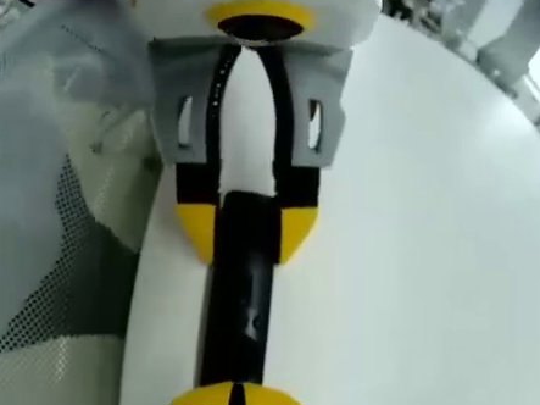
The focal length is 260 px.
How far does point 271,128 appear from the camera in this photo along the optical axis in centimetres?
22.5

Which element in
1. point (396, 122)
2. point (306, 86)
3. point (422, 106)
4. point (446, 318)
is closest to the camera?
point (306, 86)

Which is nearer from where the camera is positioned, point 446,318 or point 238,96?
point 446,318

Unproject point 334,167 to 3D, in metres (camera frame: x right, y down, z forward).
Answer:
(0.056, -0.031, 0.217)

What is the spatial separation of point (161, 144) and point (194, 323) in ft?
0.363

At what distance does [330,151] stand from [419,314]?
0.499 ft

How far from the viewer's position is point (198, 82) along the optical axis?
0.355ft

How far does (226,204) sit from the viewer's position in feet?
0.568

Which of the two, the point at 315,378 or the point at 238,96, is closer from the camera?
the point at 315,378

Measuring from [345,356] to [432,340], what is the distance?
8.8 cm

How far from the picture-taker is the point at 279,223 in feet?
0.489

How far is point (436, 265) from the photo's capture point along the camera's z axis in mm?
195

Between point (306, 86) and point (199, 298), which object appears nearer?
point (306, 86)

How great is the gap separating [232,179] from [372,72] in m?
0.266

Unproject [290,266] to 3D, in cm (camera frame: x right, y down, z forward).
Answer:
(1.5, 4.4, 17.3)

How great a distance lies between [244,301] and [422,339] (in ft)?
0.505

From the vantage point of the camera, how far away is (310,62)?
10.8 cm

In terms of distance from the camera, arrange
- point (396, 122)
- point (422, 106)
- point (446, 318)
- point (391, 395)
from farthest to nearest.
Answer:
point (422, 106) > point (396, 122) > point (446, 318) > point (391, 395)

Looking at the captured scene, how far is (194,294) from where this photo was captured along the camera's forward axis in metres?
0.154

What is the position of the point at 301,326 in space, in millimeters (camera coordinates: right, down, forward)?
(23, 81, 157)

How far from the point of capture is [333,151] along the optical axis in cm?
13.2

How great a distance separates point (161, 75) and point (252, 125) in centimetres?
12.6

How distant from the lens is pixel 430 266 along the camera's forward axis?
193mm
